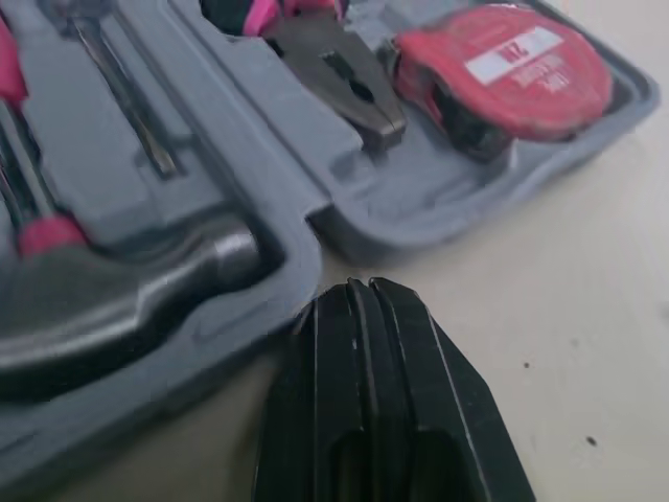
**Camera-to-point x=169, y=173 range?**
about 0.098 metres

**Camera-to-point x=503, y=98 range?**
about 0.115 metres

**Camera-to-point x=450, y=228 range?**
about 0.096 metres

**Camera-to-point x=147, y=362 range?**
about 0.070 metres

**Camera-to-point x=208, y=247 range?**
about 0.086 metres

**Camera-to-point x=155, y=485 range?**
about 0.077 metres

